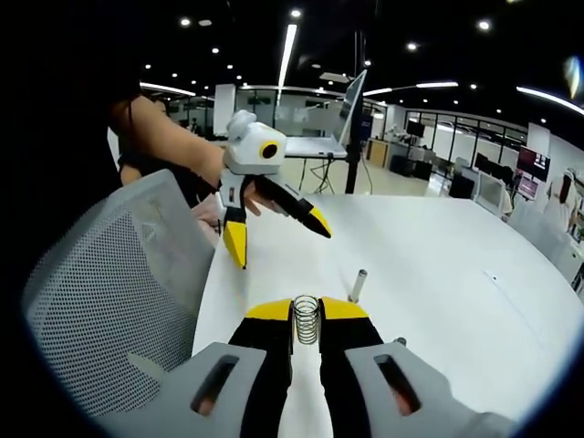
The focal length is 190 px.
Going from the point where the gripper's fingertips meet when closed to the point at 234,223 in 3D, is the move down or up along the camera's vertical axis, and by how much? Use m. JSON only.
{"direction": "up", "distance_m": 0.054}

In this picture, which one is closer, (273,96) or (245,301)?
(245,301)

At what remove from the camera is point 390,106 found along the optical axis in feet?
17.00

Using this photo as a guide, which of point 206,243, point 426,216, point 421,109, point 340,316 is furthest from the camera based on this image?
point 421,109

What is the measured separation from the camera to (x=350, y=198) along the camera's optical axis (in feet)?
2.09

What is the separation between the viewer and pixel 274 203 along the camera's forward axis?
308mm

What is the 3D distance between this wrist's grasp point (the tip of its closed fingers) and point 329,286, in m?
0.17

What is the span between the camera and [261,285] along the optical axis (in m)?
0.28

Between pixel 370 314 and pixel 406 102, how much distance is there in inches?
275.00

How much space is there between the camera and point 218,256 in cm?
32.3

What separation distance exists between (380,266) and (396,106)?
6801mm

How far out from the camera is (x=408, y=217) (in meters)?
0.53

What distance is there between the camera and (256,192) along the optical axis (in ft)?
1.00

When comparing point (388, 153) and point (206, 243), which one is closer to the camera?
point (206, 243)

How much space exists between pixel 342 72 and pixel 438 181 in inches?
154.15

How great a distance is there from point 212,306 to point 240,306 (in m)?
0.04

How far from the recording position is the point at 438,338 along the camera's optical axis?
17.9 cm

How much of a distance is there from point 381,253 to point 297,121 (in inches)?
213.23

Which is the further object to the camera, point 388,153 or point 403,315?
point 388,153

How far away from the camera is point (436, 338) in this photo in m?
0.18

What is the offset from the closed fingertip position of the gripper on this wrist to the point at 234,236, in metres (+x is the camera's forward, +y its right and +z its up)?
(0.057, -0.069, 0.041)

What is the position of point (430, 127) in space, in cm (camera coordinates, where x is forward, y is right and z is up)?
(459.9, 410.5, 278.1)

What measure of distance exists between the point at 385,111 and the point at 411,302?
6.75m

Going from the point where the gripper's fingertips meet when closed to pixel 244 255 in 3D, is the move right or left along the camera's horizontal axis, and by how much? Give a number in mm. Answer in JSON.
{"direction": "left", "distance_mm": 56}

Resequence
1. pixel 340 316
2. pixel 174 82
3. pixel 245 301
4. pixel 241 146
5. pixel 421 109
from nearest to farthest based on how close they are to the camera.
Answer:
pixel 340 316 < pixel 241 146 < pixel 245 301 < pixel 174 82 < pixel 421 109

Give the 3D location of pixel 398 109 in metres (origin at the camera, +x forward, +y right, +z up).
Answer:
(5.142, 3.285, 3.524)

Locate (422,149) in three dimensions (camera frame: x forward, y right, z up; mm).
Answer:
(4221, 3281, 1784)
